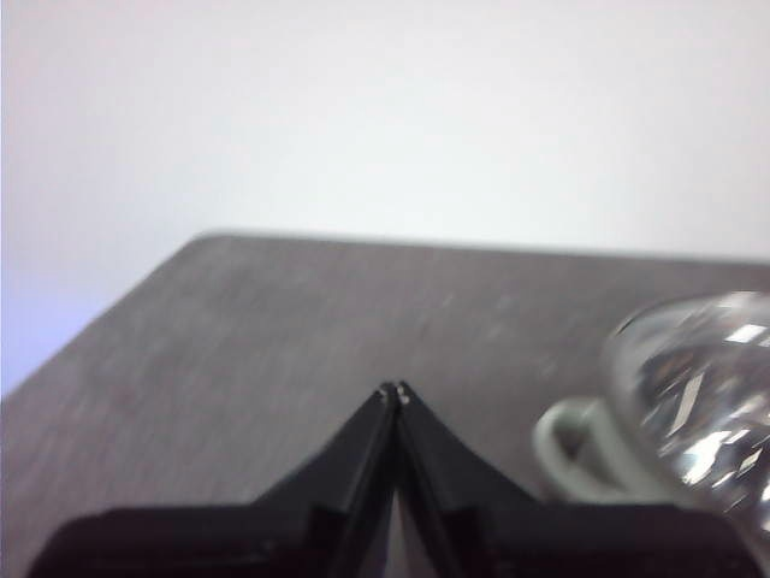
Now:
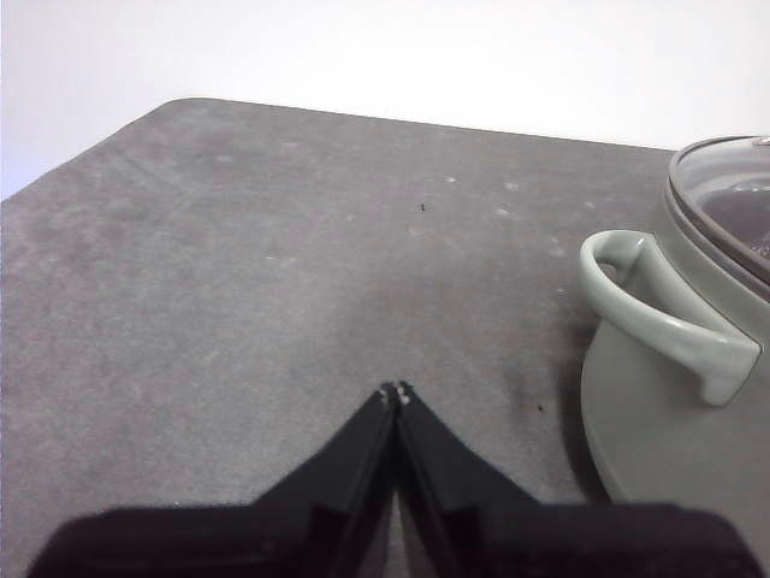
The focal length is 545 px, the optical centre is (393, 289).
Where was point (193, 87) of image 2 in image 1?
[216, 227]
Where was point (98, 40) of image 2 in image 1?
[133, 193]
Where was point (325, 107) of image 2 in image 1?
[333, 236]
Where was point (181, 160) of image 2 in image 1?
[208, 300]
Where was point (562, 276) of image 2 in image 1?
[549, 392]
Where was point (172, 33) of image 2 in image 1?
[198, 184]
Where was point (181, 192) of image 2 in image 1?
[210, 331]
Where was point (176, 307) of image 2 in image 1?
[210, 446]
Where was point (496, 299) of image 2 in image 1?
[490, 419]
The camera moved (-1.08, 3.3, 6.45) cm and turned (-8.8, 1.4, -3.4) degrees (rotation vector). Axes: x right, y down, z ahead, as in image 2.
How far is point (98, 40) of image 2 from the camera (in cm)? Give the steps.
Same point in image 1: (133, 193)
Lens distortion: small
With the camera's turn undone = (133, 193) rotated by (8.8, -1.4, 3.4) degrees = (114, 85)
Parallax in y = 85 - 40 = 45 px
Pixels from centre = 85 - 289 = -204 px
Depth = (focal length * move down - pixels from centre * move ahead) / parallax = (545 * 3.3 - (-204) * 6.45) / 45 = (1798.5 - (-1315.8)) / 45 = 3114.3 / 45 = 69.2 cm
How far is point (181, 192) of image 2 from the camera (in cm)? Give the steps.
Same point in image 1: (210, 331)
Lens distortion: small
With the camera's turn undone = (210, 331) rotated by (8.8, -1.4, 3.4) degrees = (195, 236)
Parallax in y = 236 - 192 = 44 px
Pixels from centre = 236 - 289 = -53 px
Depth = (focal length * move down - pixels from centre * move ahead) / parallax = (545 * 3.3 - (-53) * 6.45) / 44 = (1798.5 - (-341.85)) / 44 = 2140.35 / 44 = 48.6 cm
